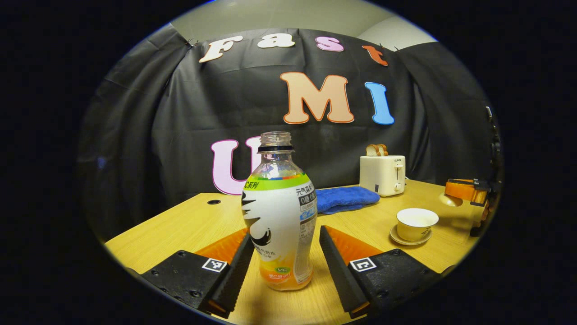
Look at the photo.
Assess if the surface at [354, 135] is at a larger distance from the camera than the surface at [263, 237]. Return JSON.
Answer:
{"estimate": true}
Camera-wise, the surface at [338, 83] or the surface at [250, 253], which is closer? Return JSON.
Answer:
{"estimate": "surface at [250, 253]"}
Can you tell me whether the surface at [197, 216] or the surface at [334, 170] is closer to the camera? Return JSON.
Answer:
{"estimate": "surface at [197, 216]"}
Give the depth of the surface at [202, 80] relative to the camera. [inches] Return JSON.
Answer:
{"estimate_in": 24.9}
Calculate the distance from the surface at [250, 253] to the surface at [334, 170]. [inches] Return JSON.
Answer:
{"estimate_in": 27.2}
